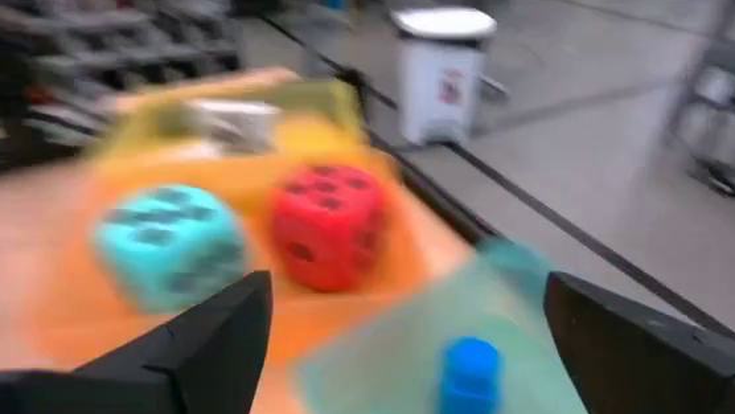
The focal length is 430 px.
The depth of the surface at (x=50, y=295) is 0.3 m.
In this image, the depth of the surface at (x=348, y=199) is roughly 0.3 m.
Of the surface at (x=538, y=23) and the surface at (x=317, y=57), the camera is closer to the surface at (x=317, y=57).
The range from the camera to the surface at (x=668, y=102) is 2.7 m.
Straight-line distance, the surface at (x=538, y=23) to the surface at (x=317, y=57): 2.7 m.
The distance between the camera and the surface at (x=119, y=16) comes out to 1.8 m.
